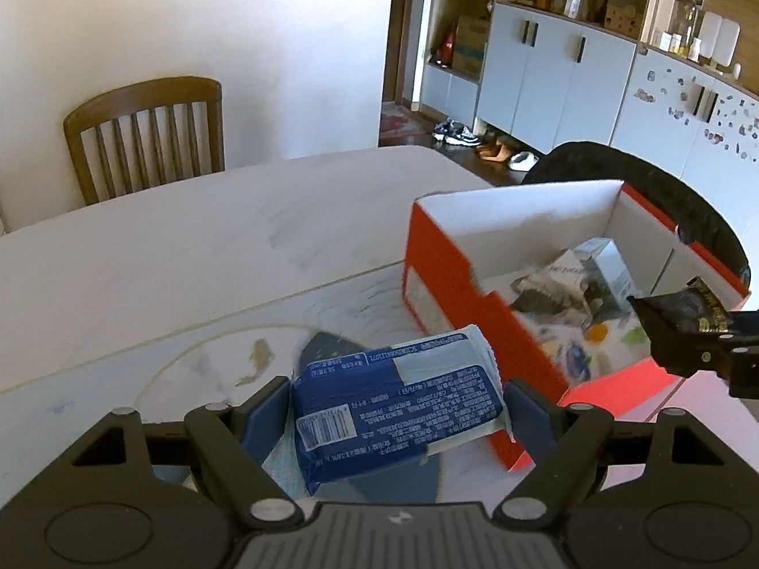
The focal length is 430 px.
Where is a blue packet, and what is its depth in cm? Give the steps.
Position in the image: (398, 407)
Opposite edges: (295, 433), (499, 374)
Size in the image = √((499 − 295)² + (433 − 374)²) = 212 px
Physical size ≈ 7.2 cm
Distance = focal length × physical size / size in the image = 430 × 7.2 / 212 = 14.6 cm
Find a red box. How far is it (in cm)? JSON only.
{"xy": [450, 295], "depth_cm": 33.4}
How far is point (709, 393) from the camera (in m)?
0.360
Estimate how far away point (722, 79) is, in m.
1.286
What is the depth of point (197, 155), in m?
1.092
